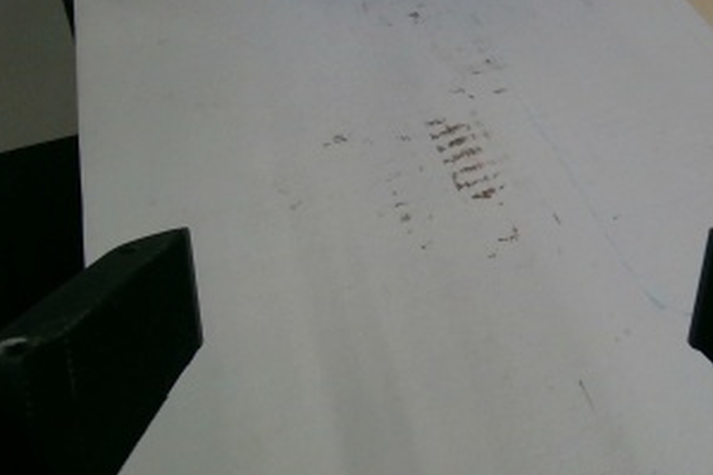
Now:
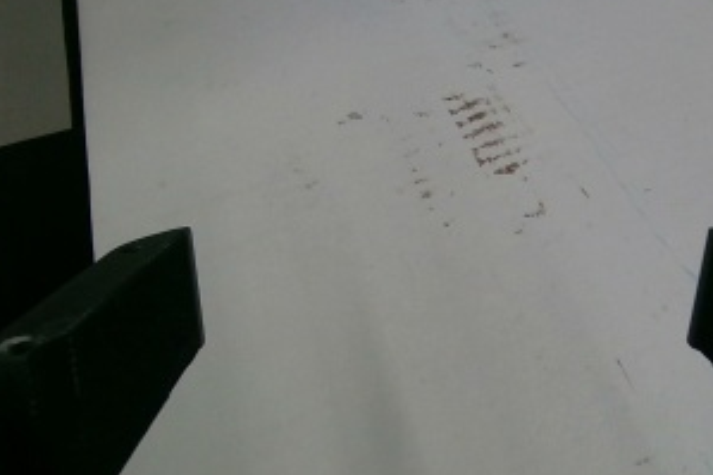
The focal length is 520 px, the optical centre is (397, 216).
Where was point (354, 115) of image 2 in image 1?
[339, 138]
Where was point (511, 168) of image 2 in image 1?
[488, 193]
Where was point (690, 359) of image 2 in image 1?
[650, 380]
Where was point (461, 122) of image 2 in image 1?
[442, 147]
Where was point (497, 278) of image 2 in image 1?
[470, 300]
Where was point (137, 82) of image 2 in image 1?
[130, 99]
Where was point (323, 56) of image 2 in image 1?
[311, 78]
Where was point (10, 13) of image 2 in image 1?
[5, 9]
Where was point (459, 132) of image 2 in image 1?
[439, 156]
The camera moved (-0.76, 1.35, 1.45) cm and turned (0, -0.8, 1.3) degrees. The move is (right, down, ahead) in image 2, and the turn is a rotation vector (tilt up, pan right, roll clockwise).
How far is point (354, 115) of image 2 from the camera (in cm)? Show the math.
Same point in image 1: (339, 138)
Lens distortion: small
Corrected for the turn = (339, 138) rotated by (0, 0.8, -1.3) degrees = (345, 139)
Shift in y = 139 - 115 = 24 px
Pixels from centre = 139 - 216 = -77 px
Depth = (focal length · move down - pixels from centre · move ahead) / shift = (520 · 1.35 - (-77) · 1.45) / 24 = (702 - (-111.65)) / 24 = 813.65 / 24 = 33.9 cm
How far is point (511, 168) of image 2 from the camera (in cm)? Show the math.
Same point in image 1: (488, 193)
Lens distortion: small
Corrected for the turn = (488, 193) rotated by (0, 0.8, -1.3) degrees = (495, 191)
Shift in y = 191 - 168 = 23 px
Pixels from centre = 191 - 216 = -25 px
Depth = (focal length · move down - pixels from centre · move ahead) / shift = (520 · 1.35 - (-25) · 1.45) / 23 = (702 - (-36.25)) / 23 = 738.25 / 23 = 32.1 cm
